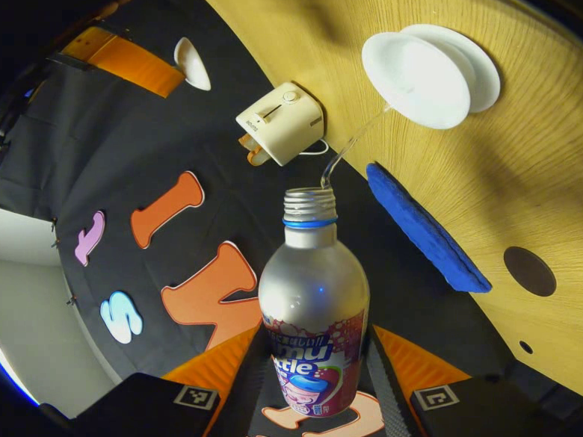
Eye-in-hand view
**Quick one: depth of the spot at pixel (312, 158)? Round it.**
66 centimeters

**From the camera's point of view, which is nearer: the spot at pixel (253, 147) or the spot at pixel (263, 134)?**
The spot at pixel (263, 134)

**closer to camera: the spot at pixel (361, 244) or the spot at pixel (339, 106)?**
The spot at pixel (339, 106)

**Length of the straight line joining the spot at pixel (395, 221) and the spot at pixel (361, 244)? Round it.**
10 centimeters

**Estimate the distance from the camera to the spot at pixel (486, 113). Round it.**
12 centimeters

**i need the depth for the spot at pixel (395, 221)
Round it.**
52 centimeters

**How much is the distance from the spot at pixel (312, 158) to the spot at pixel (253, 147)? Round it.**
19 centimeters

